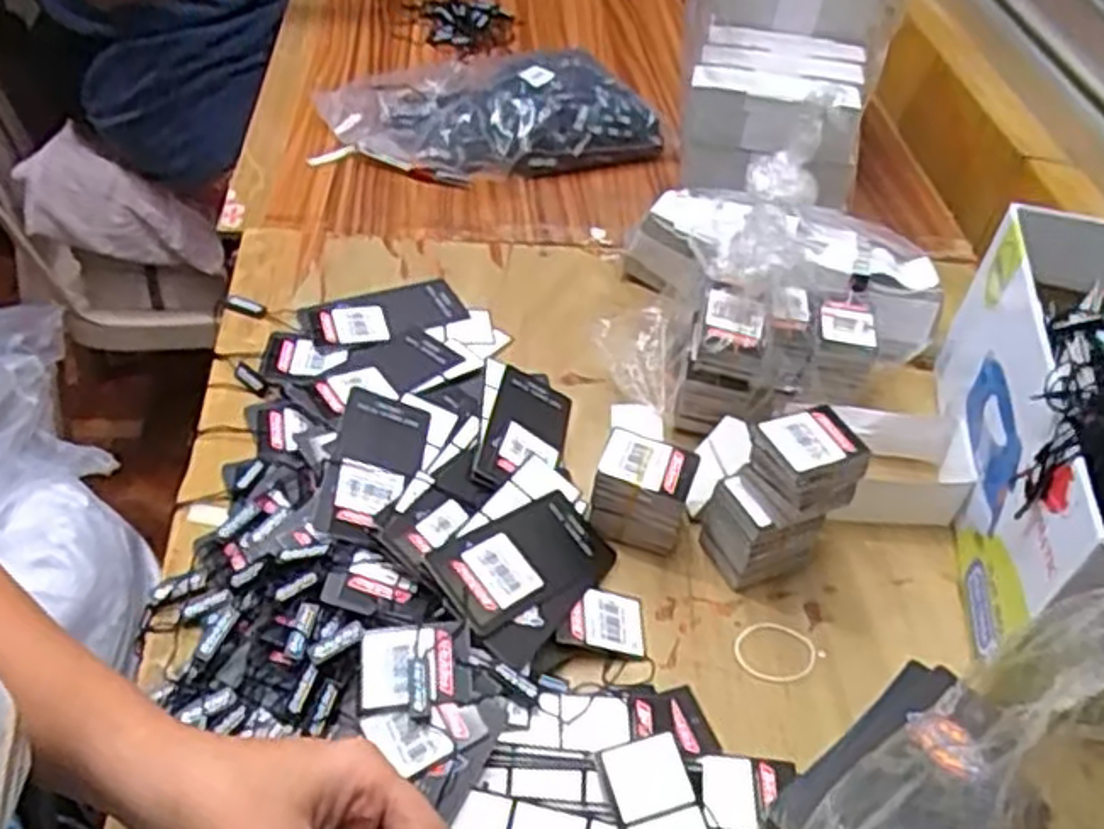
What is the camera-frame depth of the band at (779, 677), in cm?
51.7
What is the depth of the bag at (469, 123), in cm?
85.1
